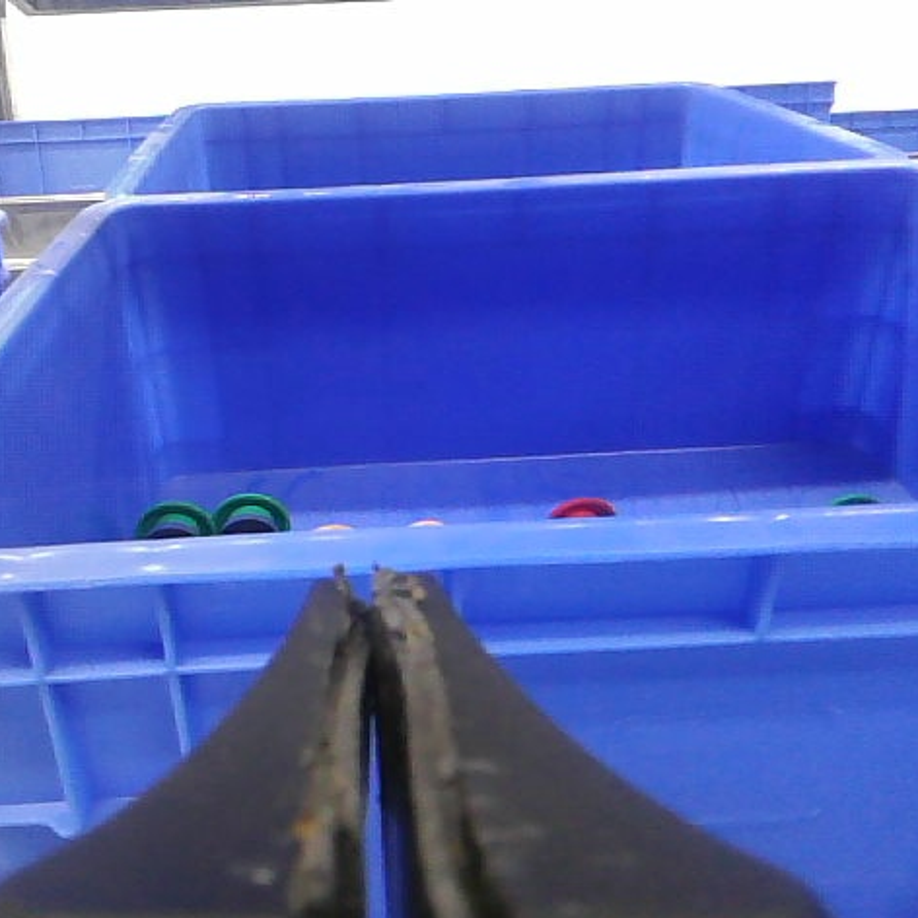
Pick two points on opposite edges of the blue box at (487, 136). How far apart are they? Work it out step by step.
Real span ≈ 43.1 cm
Edge pixels: (137, 152), (813, 122)
Span in the image = sqrt((813 - 137)^2 + (152 - 122)^2) = 677 px
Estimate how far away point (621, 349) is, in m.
0.52
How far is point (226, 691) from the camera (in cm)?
22.3
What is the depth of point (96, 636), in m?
0.21
